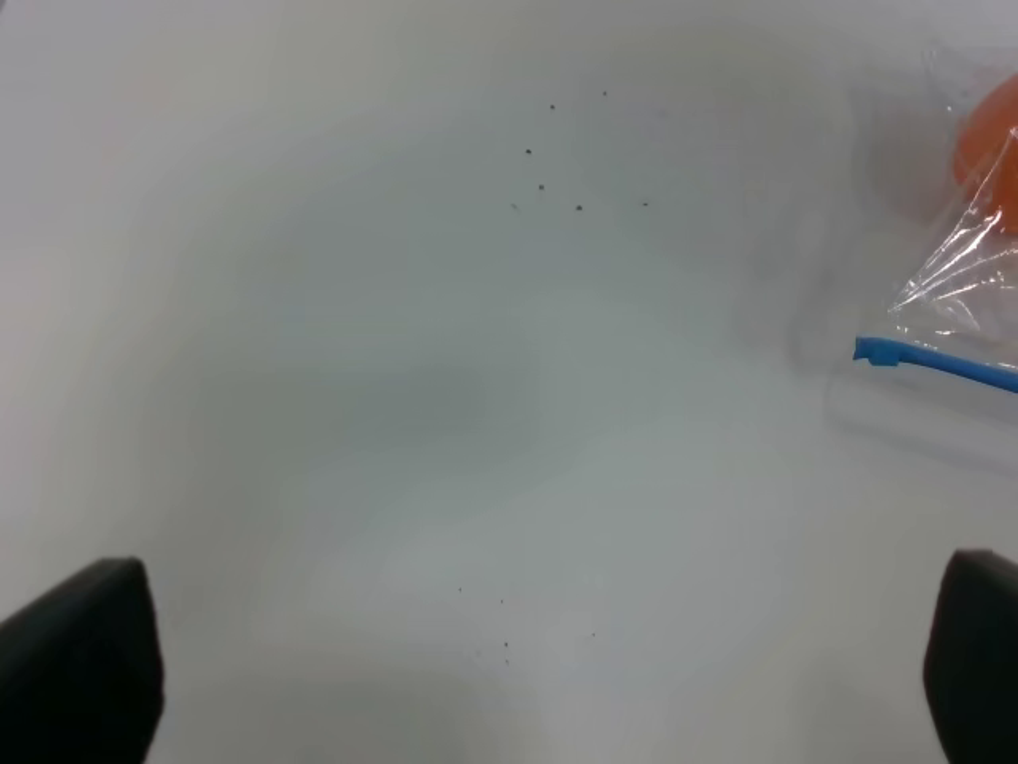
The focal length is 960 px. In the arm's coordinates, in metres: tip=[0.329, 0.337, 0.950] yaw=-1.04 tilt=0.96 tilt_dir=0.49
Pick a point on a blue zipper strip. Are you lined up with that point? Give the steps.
Blue zipper strip: pixel (932, 363)
Going straight down, the gripper lands: below the picture
Offset right in the picture ≈ 0.192 m
Offset up in the picture ≈ 0.190 m
Picture right, in the arm's axes = (cos(yaw), sin(yaw)) = (cos(-1.04), sin(-1.04)) = (0.506, -0.862)
Picture up, in the arm's axes = (-sin(yaw), cos(yaw)) = (0.862, 0.506)
Move = offset right × picture right + offset up × picture up = 0.192 × (0.506, -0.862) + 0.190 × (0.862, 0.506) = (0.261, -0.069) m
Target = tip + move = (0.329, 0.337) + (0.261, -0.069) = (0.590, 0.268) m
Length of the move = √(0.261² + (-0.069)²) = 0.270 m
Lined up (within 0.02 m)? 0.270 ≥ 0.02, so no
